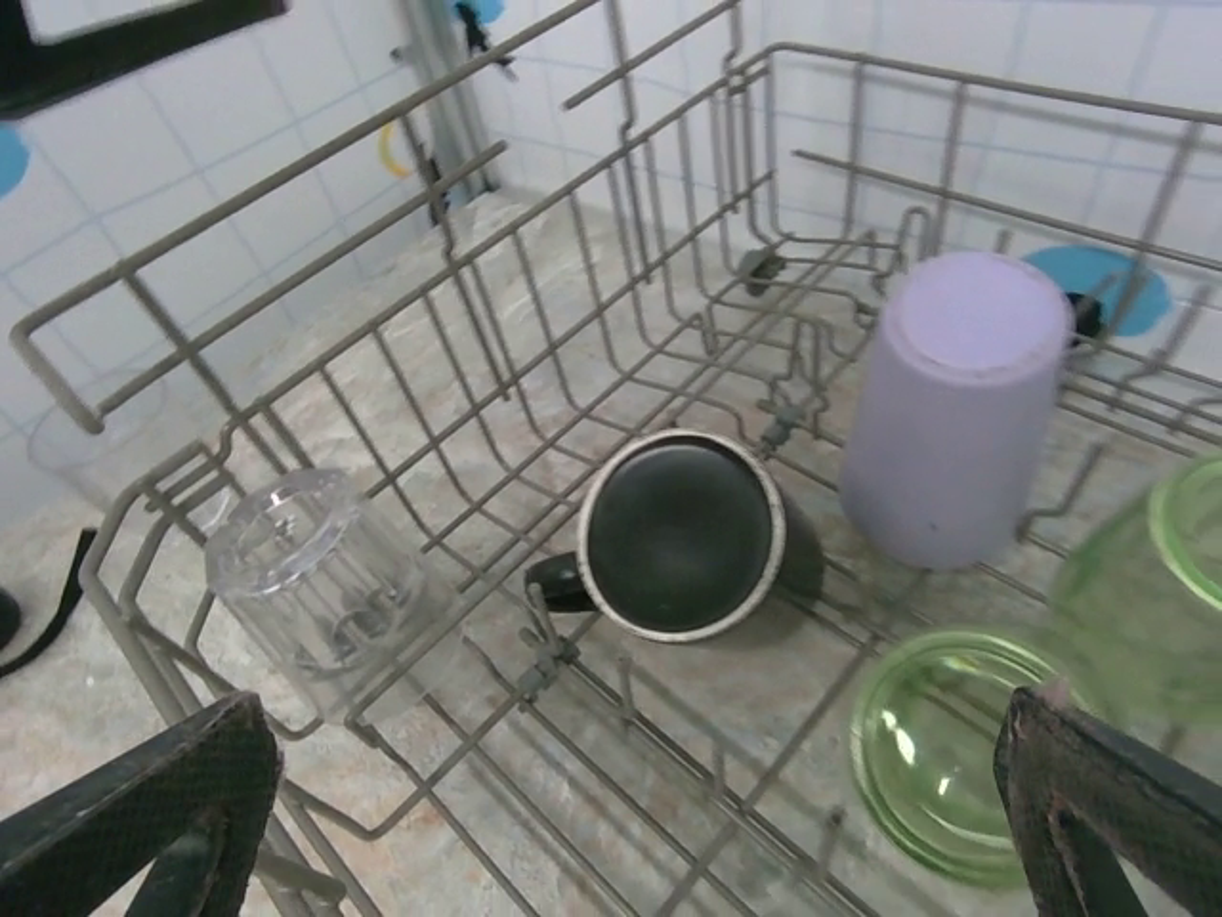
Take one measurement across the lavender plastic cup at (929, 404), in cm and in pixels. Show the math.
Actual span ≈ 6.8 cm
Endpoints: (861, 390), (1046, 430)
Span in the image = √((1046 - 861)² + (430 - 390)²) = 189 px
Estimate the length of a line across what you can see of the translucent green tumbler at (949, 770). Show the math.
Actual span ≈ 6.2 cm
Endpoints: (905, 851), (1026, 632)
Span in the image = √((1026 - 905)² + (851 - 632)²) = 250 px
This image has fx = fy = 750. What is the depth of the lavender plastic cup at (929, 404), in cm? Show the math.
Distance from the camera = focal length · actual span / span in the image = 750 · 6.8 / 189 = 27.0 cm
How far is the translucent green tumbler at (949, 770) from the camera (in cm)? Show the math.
Distance from the camera = focal length · actual span / span in the image = 750 · 6.2 / 250 = 18.6 cm
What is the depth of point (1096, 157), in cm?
41.3
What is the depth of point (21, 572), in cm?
49.3
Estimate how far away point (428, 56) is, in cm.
67.0
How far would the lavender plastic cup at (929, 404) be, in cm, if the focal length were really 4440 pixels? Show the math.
Distance from the camera = focal length · actual span / span in the image = 4440 · 6.8 / 189 = 159.7 cm
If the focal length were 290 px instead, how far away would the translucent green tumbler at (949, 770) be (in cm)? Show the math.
Distance from the camera = focal length · actual span / span in the image = 290 · 6.2 / 250 = 7.2 cm
